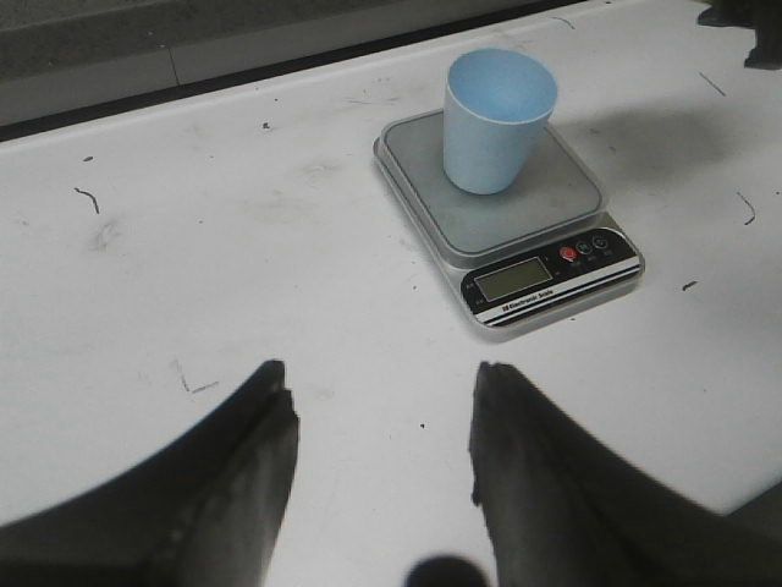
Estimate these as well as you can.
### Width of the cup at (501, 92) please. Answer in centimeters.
6.6 centimeters

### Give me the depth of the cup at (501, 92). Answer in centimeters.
43.3 centimeters

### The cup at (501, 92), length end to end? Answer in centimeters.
10.1 centimeters

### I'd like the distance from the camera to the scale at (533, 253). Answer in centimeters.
44.3 centimeters

